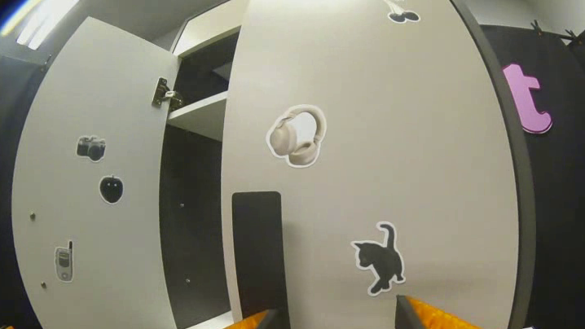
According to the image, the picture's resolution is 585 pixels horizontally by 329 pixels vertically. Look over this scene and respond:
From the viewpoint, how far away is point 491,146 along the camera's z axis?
188 mm

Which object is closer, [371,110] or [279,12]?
[371,110]

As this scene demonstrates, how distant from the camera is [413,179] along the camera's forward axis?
210 millimetres

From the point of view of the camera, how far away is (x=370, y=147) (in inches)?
9.07

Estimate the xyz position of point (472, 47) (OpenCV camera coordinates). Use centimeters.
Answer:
(19.1, -15.9, 21.5)

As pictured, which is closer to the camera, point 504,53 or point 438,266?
point 438,266

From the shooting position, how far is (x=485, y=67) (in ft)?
0.67

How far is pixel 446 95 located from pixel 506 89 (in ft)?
0.24

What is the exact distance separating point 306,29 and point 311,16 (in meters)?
0.03

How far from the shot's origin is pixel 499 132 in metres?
0.19

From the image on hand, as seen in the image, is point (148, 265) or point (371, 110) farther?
point (148, 265)

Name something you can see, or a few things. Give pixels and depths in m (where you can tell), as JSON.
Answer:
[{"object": "black handle", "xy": [261, 270]}, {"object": "shelf", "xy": [199, 114], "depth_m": 0.442}]

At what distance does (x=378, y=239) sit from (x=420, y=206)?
0.05m

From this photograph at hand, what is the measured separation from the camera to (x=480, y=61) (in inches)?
8.21

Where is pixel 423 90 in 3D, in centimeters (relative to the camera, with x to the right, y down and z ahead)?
(12.4, -8.6, 22.5)

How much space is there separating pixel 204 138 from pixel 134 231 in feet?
0.92

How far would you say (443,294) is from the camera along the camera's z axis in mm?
175

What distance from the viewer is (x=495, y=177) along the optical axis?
7.14 inches
